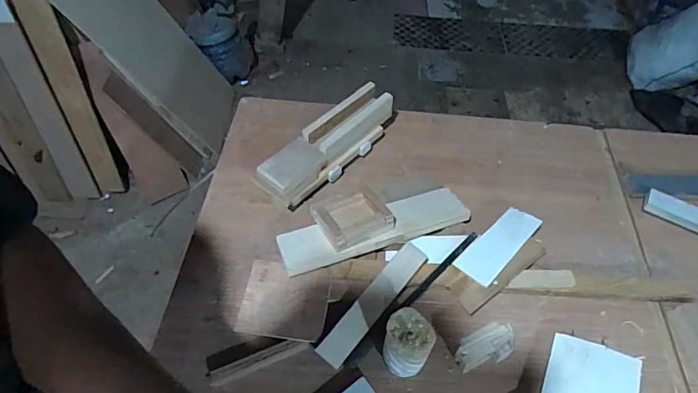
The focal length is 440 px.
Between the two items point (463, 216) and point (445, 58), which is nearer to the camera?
point (463, 216)

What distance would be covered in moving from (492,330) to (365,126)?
0.44 m

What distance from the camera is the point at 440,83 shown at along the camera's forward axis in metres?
2.15

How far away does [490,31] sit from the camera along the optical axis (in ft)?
7.86

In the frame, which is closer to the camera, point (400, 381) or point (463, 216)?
point (400, 381)

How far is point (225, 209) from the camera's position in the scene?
0.80 metres

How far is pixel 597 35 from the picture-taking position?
2.40 m

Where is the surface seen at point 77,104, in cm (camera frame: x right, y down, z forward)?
(-92.5, -31.1, 161.5)

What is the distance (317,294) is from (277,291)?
0.197 ft

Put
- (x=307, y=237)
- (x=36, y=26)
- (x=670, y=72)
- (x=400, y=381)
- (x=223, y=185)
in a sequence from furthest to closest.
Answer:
(x=670, y=72) → (x=36, y=26) → (x=223, y=185) → (x=307, y=237) → (x=400, y=381)

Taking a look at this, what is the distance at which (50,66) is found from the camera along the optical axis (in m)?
1.54

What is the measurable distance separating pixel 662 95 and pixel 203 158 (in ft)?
7.20

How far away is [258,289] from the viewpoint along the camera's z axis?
0.69 metres

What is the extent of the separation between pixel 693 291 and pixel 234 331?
744mm

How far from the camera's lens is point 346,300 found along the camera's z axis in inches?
26.44

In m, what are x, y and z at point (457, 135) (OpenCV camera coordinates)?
(0.231, -0.129, 0.911)

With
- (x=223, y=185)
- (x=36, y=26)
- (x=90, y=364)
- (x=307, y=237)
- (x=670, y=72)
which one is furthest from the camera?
(x=670, y=72)

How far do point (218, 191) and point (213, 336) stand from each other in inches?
10.62

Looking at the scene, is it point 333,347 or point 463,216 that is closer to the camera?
point 333,347

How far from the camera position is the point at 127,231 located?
165.7 centimetres

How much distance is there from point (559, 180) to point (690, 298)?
29.8 centimetres

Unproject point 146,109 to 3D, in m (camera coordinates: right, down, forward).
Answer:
(-0.736, -0.316, 1.700)

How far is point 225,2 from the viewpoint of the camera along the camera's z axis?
8.708 ft
